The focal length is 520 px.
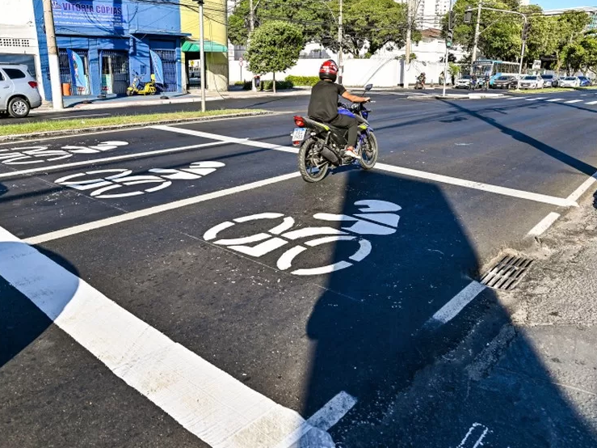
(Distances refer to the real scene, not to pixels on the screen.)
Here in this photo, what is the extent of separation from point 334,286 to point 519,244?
104 inches

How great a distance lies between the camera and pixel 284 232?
5.93m

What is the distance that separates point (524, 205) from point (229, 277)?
4.92 metres

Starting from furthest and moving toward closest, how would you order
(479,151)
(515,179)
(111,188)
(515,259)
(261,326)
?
(479,151) → (515,179) → (111,188) → (515,259) → (261,326)

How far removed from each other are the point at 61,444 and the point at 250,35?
36623 millimetres

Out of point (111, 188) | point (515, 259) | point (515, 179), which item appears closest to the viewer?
point (515, 259)

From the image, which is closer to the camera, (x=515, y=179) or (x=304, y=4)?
(x=515, y=179)

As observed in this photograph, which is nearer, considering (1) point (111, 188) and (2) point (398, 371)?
(2) point (398, 371)

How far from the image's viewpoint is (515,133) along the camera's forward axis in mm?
15838

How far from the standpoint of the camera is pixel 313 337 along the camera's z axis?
3736mm

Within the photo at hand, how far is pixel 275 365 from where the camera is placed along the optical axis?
11.1ft

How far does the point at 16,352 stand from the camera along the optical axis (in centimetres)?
339

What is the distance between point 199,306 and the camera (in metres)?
4.13

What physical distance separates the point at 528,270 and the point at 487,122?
49.0 ft

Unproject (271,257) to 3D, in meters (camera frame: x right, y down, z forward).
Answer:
(-0.28, 0.34, 5.16)

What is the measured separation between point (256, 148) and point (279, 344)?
843cm

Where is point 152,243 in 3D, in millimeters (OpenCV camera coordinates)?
(-1566, 212, 5492)

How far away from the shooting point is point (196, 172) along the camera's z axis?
8964mm

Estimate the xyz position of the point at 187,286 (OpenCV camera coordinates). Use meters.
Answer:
(-0.97, 0.55, 4.48)

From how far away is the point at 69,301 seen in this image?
411cm

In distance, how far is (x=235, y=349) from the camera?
3.53 m

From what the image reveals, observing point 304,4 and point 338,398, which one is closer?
point 338,398

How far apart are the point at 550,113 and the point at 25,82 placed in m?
21.6
